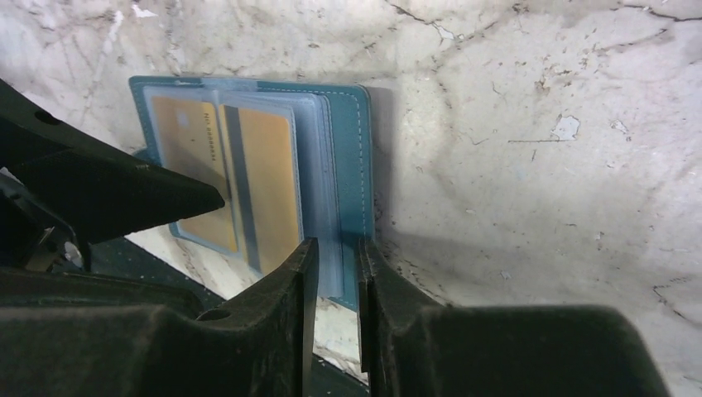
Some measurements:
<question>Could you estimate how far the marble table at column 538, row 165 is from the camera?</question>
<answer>Approximately 11.8cm.</answer>
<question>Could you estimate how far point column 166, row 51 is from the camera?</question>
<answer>Approximately 18.9cm.</answer>
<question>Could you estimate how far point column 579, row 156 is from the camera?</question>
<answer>Approximately 11.1cm.</answer>
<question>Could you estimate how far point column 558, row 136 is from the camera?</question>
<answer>Approximately 11.2cm.</answer>
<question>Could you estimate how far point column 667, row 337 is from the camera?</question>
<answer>Approximately 11.7cm.</answer>
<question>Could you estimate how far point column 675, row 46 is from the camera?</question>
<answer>Approximately 9.1cm.</answer>
